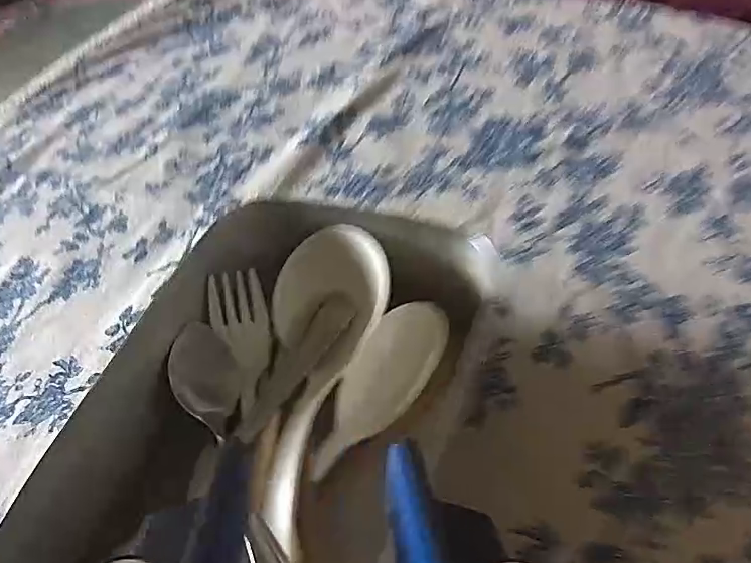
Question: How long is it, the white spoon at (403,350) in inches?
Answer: 3.2

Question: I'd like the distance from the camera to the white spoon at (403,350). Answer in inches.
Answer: 9.7

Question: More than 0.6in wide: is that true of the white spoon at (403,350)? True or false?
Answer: true

